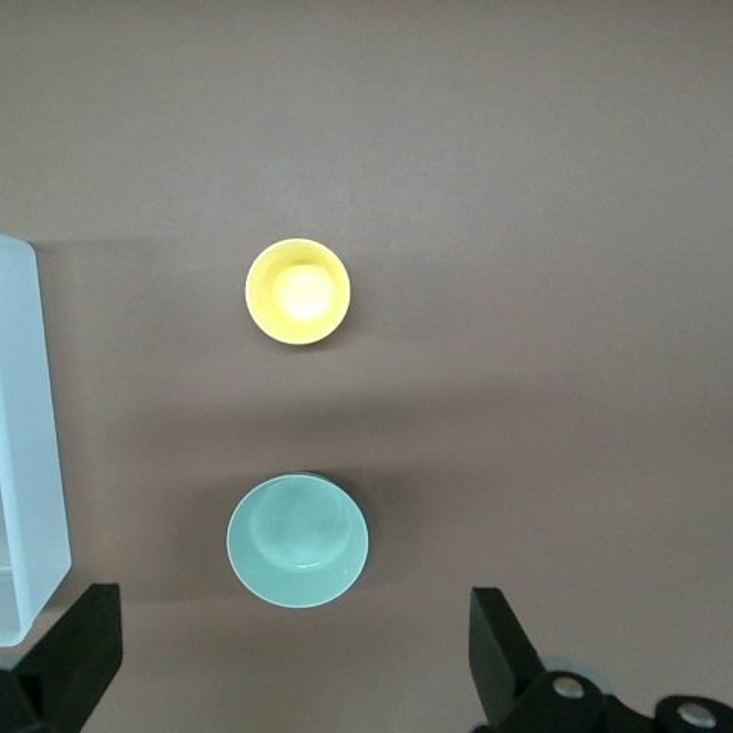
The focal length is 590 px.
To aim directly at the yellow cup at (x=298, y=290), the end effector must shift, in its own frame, up.
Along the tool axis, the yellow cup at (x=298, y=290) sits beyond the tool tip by 35.5 cm.
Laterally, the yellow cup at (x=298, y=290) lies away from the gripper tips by 2.3 cm to the left.
